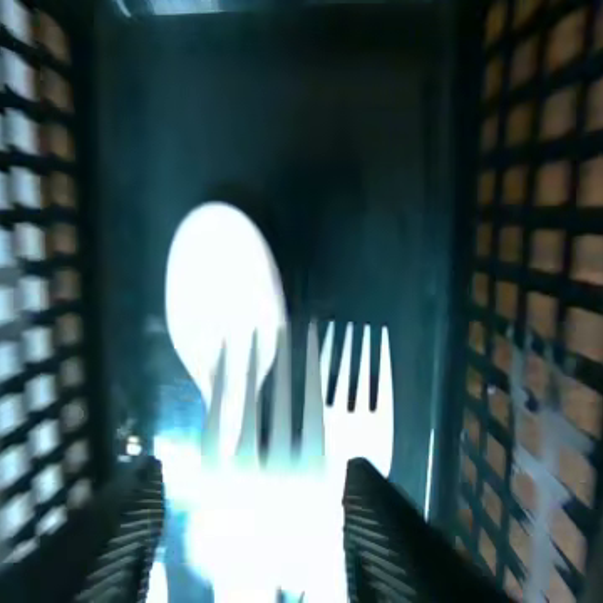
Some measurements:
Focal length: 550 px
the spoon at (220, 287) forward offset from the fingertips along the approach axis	0.07 m.
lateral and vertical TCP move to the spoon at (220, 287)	0.01 m to the left, 0.01 m up.
